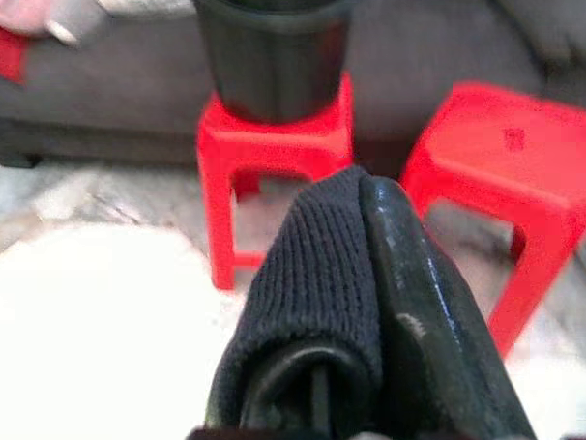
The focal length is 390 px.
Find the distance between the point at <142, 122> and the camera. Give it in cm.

97 cm

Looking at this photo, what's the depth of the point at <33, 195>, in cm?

118 cm

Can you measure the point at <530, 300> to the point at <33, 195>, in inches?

51 in

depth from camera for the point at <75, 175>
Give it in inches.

49 in

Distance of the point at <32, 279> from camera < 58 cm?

Nope

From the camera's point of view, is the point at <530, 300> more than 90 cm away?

Nope

